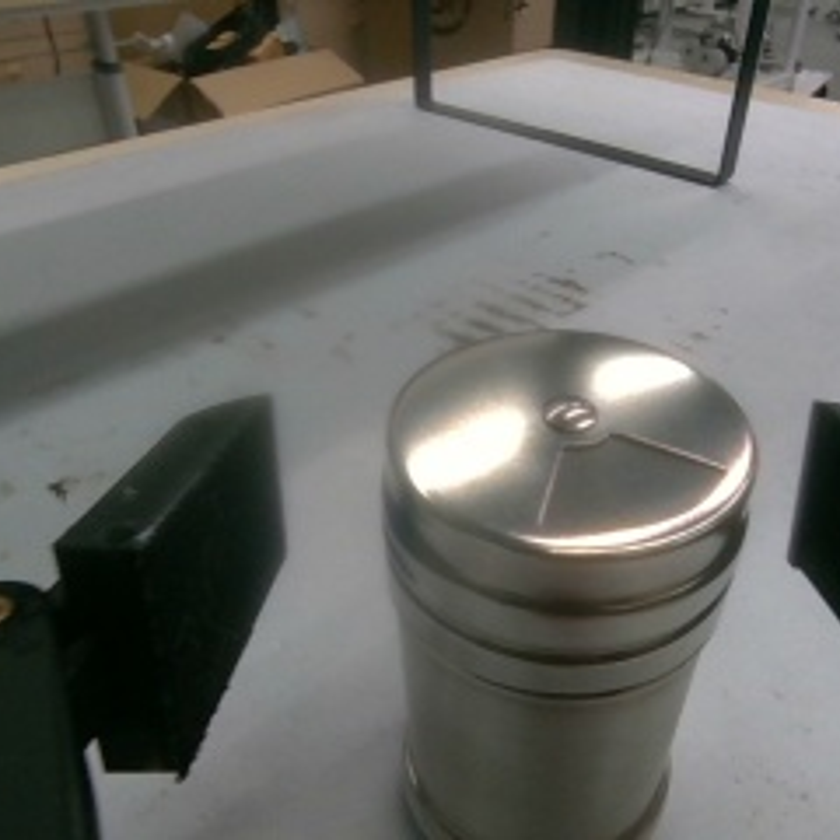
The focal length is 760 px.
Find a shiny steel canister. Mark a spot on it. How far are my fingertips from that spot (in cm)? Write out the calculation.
Where the fingertips would meet: at (528, 472), depth ≈ 11.4 cm
Shiny steel canister: at (572, 453), depth ≈ 8.1 cm
Ahead = object depth - fingertip depth = 8.1 - 11.4 = -3.3 cm
Right of the fingertips ≈ 0.2 cm
Down from the fingertips ≈ -0.4 cm
Distance = √(ahead² + right² + down²) = √((-3.3)² + 0.2² + (-0.4)²) = 3.3 cm
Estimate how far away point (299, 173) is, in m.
0.378
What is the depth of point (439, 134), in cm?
43.1
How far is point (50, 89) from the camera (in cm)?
151.4
